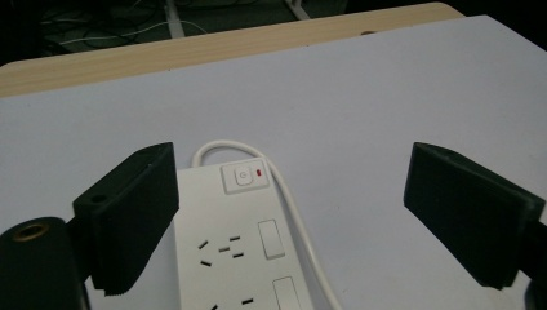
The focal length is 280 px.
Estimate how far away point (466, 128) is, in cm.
33.5
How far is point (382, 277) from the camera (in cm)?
22.7
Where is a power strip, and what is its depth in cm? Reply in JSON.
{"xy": [240, 268], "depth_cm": 19.9}
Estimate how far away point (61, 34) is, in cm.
136.6
